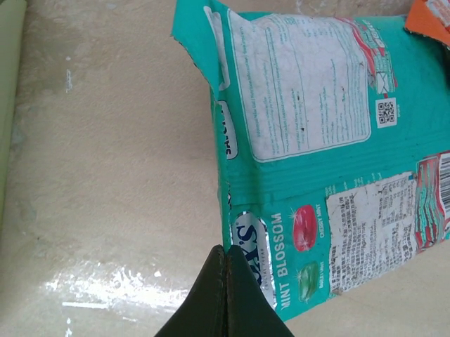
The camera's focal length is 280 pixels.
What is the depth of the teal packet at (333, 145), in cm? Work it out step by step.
True size ≈ 12.2 cm
Endpoints: (301, 15), (366, 280)
Size in the image = √((366 - 301)² + (280 - 15)²) = 273 px
Depth = focal length · true size / size in the image = 280 · 12.2 / 273 = 12.5 cm
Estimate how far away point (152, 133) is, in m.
0.157
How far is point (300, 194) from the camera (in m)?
0.110
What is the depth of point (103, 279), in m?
0.163
